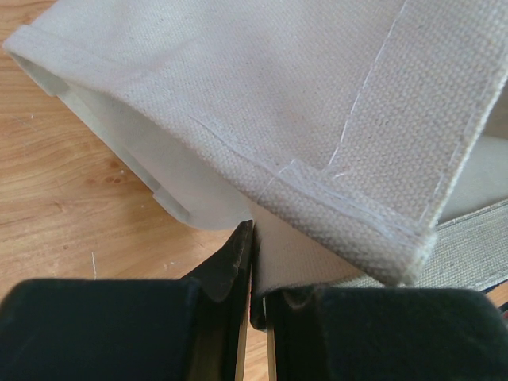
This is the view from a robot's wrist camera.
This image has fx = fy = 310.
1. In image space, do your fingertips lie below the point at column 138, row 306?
No.
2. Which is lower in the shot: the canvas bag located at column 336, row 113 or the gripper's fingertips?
The gripper's fingertips.
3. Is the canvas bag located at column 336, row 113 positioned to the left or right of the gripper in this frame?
Right.
